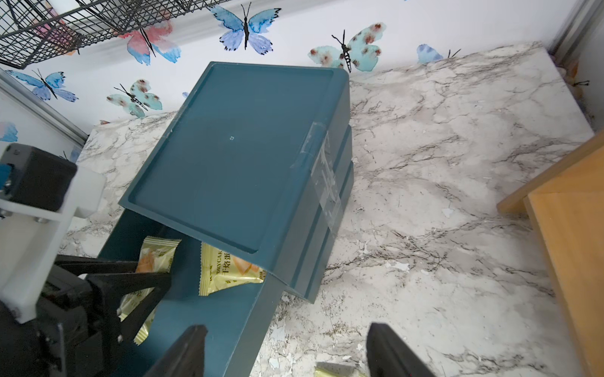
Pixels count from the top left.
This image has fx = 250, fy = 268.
(1) Please determine how far apart the teal drawer at pixel [249, 326] and the surface at [383, 340] are.
a) 3.5 inches b) 5.5 inches c) 8.6 inches d) 2.2 inches
Solution: b
(2) Could you estimate how far the teal drawer at pixel [249, 326] is from the camera?
a) 13.1 inches b) 4.4 inches c) 7.6 inches d) 22.6 inches
Solution: c
(3) I need to know: is the surface at [446, 266] over 10 inches from the camera?
a) No b) Yes
Solution: b
(4) I'd like the distance from the camera to the surface at [357, 346].
a) 42.2 inches b) 13.4 inches c) 7.6 inches d) 23.8 inches
Solution: b
(5) Please determine how far apart the surface at [360, 285] and the surface at [357, 346] are.
a) 6.3 inches b) 0.7 inches c) 1.4 inches d) 3.0 inches
Solution: d
(6) Judging from the image, how far is the surface at [446, 266] from the surface at [402, 37]?
a) 11.4 inches b) 16.0 inches
Solution: b
(7) The surface at [383, 340] is how far from the camera?
a) 6.3 inches b) 3.4 inches c) 1.8 inches
Solution: b
(8) Work out how far the surface at [360, 285] is from the camera's viewpoint.
a) 10.4 inches b) 14.8 inches
Solution: b
